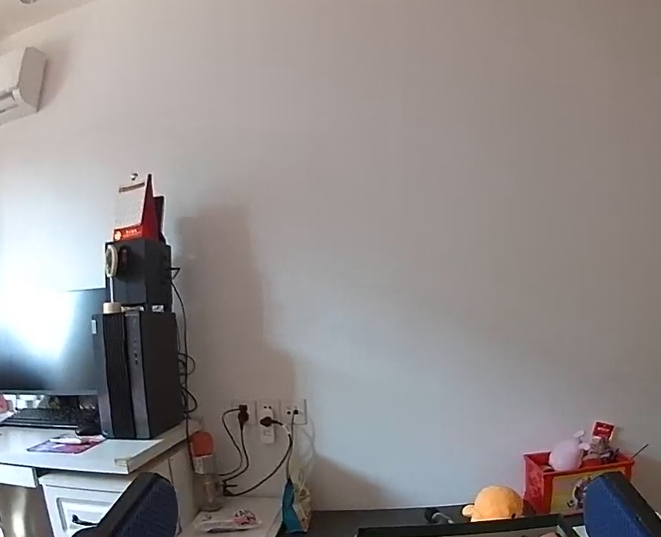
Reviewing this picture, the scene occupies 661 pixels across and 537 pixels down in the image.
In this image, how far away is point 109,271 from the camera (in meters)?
1.37

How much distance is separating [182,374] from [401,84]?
4.173 ft

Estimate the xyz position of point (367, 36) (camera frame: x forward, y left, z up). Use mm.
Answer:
(1722, -122, 888)

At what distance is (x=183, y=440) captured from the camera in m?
1.44

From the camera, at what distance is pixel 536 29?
166.7 centimetres

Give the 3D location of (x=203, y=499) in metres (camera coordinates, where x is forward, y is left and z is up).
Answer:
(1.419, 0.425, -0.727)

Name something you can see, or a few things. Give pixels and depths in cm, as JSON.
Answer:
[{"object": "white desk", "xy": [53, 463], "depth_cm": 107.2}]

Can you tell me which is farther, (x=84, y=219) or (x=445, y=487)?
(x=84, y=219)

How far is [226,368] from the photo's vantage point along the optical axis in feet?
5.25

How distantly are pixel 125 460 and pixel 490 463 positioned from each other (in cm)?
113.4

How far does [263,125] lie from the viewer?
1708 mm

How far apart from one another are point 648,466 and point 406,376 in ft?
3.24

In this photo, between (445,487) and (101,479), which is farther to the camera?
(445,487)

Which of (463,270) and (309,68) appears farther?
(309,68)

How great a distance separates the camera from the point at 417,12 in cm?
172.0

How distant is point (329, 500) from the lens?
1511 millimetres

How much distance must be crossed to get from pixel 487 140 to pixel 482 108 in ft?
0.42

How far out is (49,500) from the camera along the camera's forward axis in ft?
3.47
